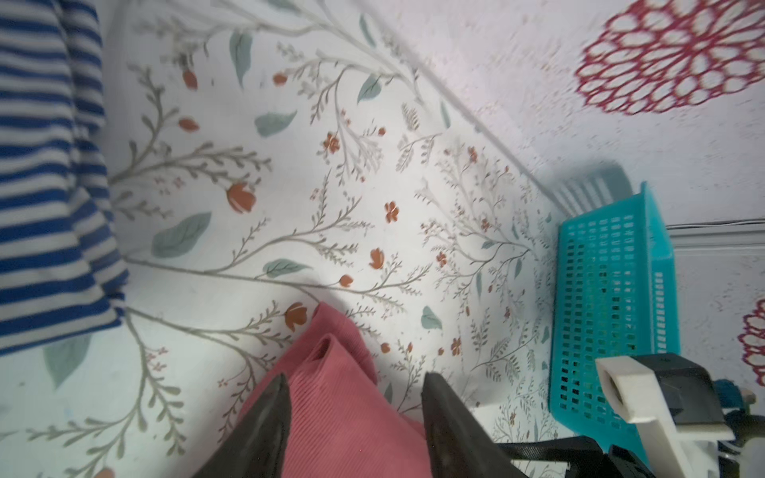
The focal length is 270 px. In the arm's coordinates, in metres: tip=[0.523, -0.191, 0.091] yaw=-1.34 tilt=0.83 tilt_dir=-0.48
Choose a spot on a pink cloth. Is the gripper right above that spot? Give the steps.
Pink cloth: pixel (339, 413)
Where the gripper would land: (303, 358)
Error right in the image ≈ 0.014 m
Error up in the image ≈ -0.024 m
Image right, in the arm's axes = (cos(yaw), sin(yaw)) = (cos(-1.34), sin(-1.34)) = (0.229, -0.973)
Image up, in the arm's axes = (-sin(yaw), cos(yaw)) = (0.973, 0.229)
Move = error right · image right + error up · image up = 0.014 · (0.229, -0.973) + (-0.024) · (0.973, 0.229) = (-0.020, -0.019) m
Target = tip + move = (0.523, -0.191) + (-0.020, -0.019) = (0.503, -0.210) m
Distance to move = √((-0.020)² + (-0.019)²) = 0.028 m
Lined up (within 0.02 m)? 0.028 ≥ 0.02, so no
